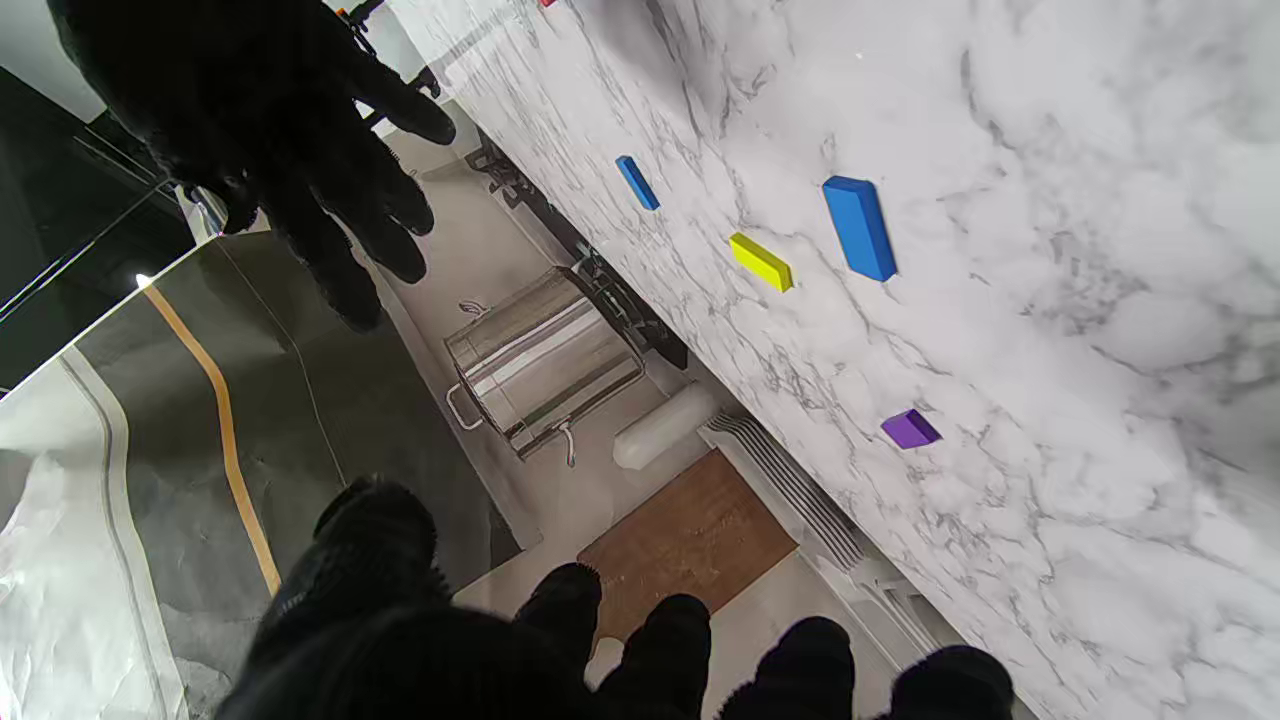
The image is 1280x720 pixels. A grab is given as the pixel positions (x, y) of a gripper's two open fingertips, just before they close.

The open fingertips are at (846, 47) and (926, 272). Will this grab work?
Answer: No

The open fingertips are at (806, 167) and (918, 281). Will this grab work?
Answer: No

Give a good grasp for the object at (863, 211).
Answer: [[825, 217], [907, 238]]

